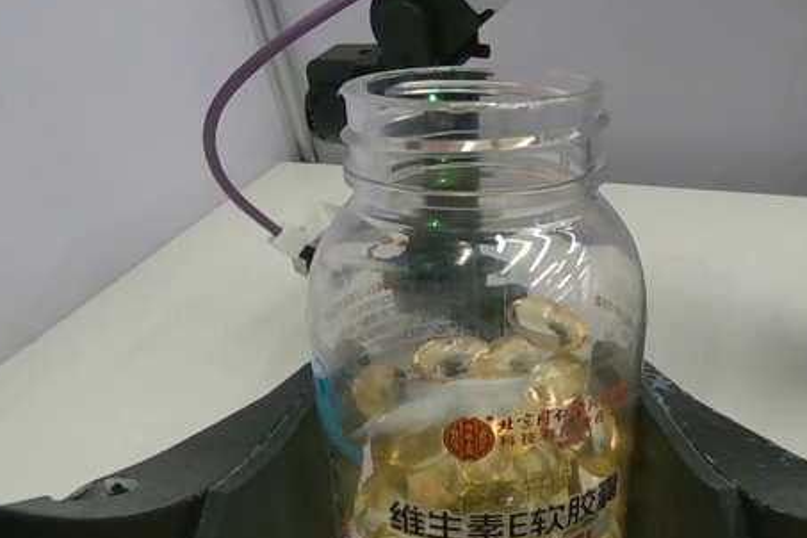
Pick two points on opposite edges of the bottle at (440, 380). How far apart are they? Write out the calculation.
True size ≈ 4.7 cm
Opposite edges: (316, 380), (638, 380)
Size in the image = 638 - 316 = 322 px
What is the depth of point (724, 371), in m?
0.498
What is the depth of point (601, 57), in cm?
78.4
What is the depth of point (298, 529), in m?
0.097
